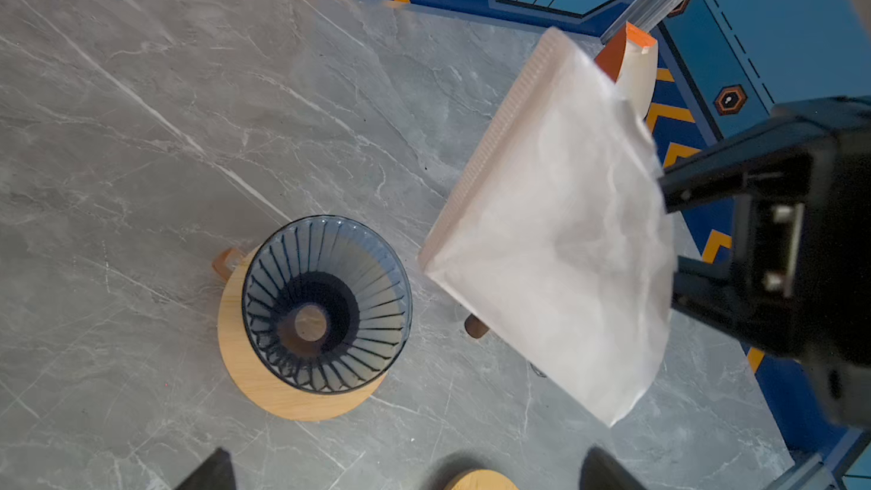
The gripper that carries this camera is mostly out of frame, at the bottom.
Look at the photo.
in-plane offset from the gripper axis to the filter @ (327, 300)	6 centimeters to the left / 7 centimeters down.
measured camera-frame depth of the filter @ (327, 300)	28 centimeters.
